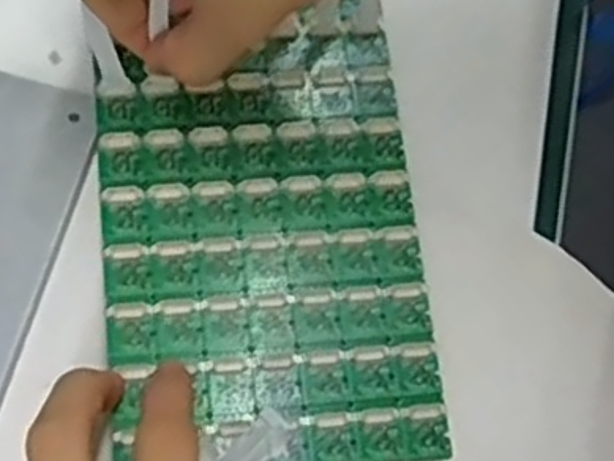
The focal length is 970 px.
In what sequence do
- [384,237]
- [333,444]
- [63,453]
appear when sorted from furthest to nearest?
1. [384,237]
2. [333,444]
3. [63,453]

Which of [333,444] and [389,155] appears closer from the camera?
[333,444]

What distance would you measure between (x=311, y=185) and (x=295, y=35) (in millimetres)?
64

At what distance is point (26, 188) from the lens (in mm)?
349

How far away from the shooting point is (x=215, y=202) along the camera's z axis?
0.34 metres

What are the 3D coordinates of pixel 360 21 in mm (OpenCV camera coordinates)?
(20, -80, 380)

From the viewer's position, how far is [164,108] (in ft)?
1.17

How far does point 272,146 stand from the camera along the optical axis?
1.166 ft

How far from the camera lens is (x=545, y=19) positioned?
41.6 centimetres

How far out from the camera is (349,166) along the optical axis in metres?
0.36

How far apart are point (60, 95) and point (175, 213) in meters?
0.07

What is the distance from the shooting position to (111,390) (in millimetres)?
299

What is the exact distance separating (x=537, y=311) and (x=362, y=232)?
7.6 cm

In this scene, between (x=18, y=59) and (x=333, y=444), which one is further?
(x=18, y=59)

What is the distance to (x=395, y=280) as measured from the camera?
0.34 m

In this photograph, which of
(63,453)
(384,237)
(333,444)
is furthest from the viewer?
(384,237)

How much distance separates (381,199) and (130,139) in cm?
9.3

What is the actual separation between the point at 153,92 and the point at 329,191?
75 millimetres

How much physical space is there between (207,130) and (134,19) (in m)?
0.05

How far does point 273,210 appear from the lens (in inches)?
13.65

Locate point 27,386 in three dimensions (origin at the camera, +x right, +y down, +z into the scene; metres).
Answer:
(-0.097, 0.054, 0.326)

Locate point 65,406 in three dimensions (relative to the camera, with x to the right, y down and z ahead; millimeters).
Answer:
(-69, 50, 270)

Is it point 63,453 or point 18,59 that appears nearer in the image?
point 63,453
